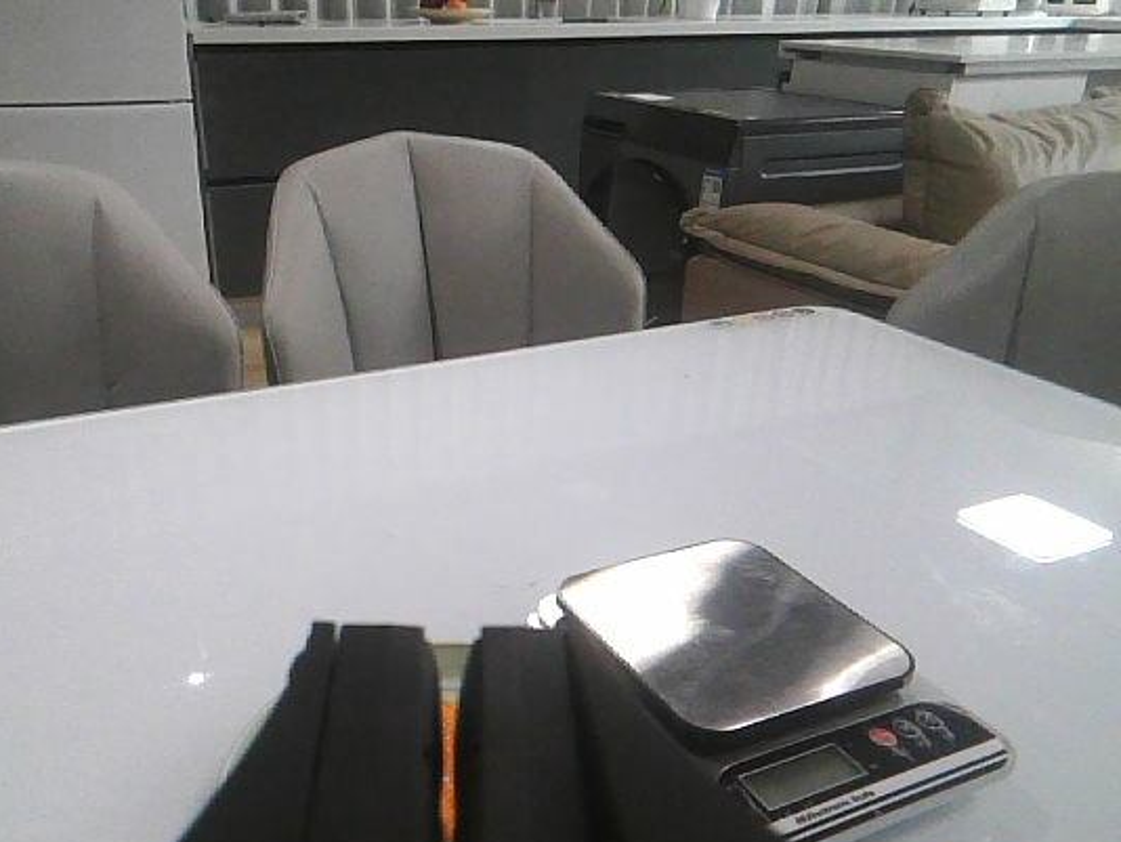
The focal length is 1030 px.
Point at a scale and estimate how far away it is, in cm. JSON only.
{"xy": [792, 698], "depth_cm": 47.7}
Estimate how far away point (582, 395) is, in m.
0.915
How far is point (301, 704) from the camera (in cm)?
9.8
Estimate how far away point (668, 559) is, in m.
0.588
